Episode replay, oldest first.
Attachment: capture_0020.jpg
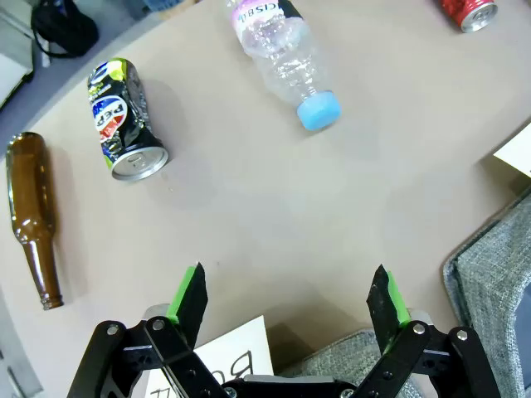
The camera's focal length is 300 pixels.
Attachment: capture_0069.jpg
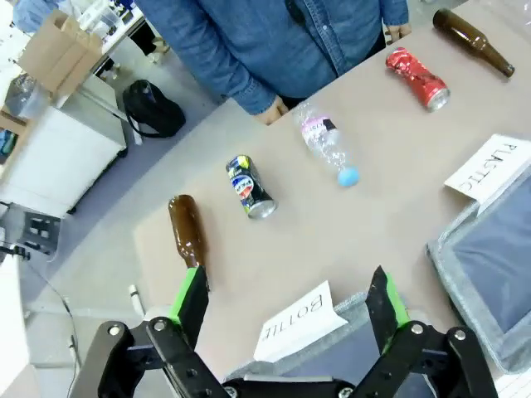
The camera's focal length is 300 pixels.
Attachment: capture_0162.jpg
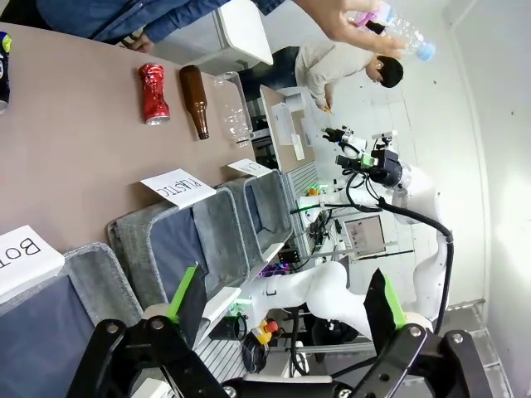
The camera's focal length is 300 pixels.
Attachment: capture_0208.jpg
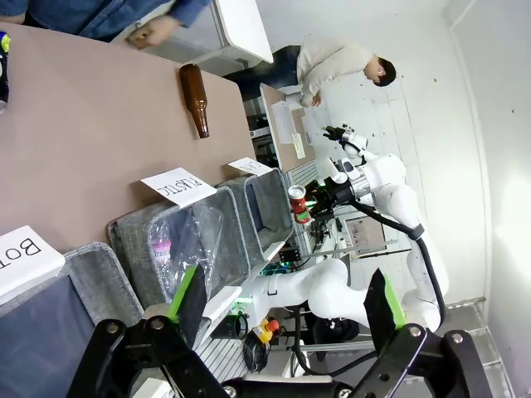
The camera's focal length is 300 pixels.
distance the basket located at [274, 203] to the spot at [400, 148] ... 86.5in
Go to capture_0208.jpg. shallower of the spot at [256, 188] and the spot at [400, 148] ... The spot at [256, 188]
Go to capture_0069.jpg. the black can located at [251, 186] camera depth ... 17.3in
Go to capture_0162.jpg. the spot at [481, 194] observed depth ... 94.7in
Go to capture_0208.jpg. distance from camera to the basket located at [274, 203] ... 36.7in
